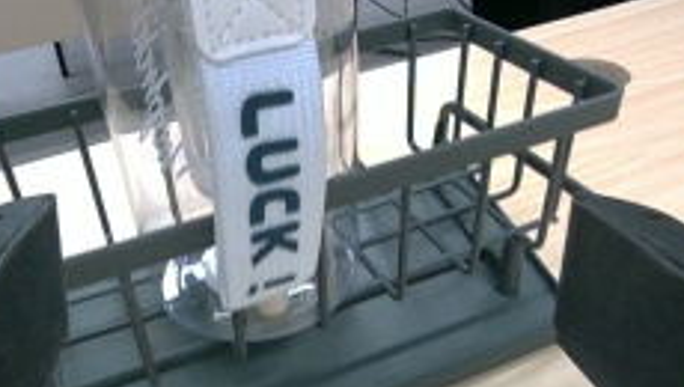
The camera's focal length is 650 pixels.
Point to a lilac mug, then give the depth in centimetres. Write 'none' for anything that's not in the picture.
none
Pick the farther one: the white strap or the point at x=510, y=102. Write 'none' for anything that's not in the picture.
point at x=510, y=102
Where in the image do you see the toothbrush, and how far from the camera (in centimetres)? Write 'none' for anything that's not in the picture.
none
